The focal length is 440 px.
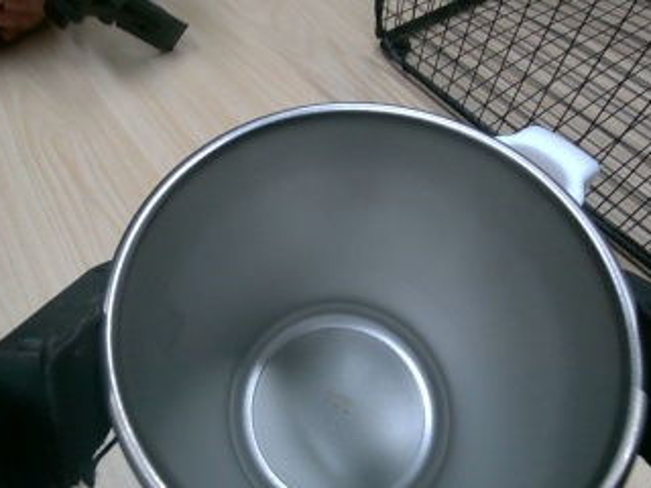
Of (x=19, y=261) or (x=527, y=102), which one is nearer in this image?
(x=19, y=261)

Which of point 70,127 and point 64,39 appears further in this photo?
point 64,39

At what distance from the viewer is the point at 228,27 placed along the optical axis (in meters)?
0.316

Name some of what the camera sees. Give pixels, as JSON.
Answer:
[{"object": "shiny steel cup", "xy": [359, 336]}]

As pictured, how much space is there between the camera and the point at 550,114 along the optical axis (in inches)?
10.57

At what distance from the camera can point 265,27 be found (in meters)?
0.316

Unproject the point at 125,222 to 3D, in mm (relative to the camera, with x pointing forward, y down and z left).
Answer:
(229, -11, 106)

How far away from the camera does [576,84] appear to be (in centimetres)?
28.2

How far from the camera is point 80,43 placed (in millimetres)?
307

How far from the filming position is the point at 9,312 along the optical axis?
0.203 meters

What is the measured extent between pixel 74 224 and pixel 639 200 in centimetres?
29.9

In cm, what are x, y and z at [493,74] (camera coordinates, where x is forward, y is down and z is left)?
(28.8, -11.0, -10.8)

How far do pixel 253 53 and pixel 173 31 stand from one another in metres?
0.053

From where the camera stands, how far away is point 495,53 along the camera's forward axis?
29.8 cm

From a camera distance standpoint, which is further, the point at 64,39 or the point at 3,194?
the point at 64,39

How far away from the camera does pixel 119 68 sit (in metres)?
0.293

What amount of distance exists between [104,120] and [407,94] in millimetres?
189

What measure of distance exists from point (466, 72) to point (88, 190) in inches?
9.51
